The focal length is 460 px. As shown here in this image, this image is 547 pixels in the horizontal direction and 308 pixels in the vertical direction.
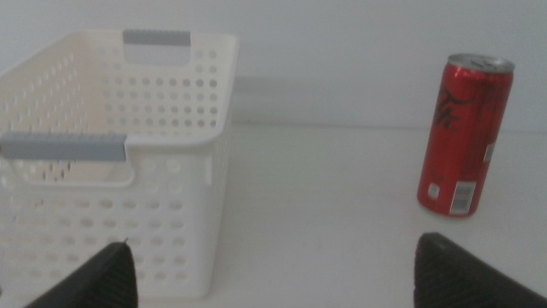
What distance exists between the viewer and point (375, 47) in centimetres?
58.0

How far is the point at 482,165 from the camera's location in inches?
16.09

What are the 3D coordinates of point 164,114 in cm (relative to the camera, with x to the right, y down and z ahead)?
(-12.7, -4.5, 53.2)

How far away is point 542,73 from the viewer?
59.2cm

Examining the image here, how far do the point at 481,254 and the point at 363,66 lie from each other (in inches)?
11.21

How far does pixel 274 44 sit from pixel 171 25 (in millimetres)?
130

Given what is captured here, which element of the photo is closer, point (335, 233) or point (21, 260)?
point (21, 260)

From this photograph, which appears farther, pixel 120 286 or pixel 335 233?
pixel 335 233

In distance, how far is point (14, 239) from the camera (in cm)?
31.0

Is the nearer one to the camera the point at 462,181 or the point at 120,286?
the point at 120,286

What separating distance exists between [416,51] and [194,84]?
28.1 cm

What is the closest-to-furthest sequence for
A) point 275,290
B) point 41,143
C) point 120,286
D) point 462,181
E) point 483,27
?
1. point 120,286
2. point 41,143
3. point 275,290
4. point 462,181
5. point 483,27

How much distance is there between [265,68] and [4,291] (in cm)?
38.6

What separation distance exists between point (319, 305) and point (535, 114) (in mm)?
451

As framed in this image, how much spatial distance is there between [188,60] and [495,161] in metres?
0.381

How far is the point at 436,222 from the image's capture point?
44.3 centimetres

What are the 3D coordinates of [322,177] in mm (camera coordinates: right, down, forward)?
(55, 27, 511)

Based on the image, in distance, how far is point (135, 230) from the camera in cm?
30.5

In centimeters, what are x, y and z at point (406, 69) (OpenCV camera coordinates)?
(17.1, -10.9, 59.4)

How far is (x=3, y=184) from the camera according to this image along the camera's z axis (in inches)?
11.06

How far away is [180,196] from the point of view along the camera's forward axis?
287 millimetres

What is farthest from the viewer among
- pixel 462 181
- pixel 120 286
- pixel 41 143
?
pixel 462 181

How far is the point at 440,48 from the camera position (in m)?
0.579
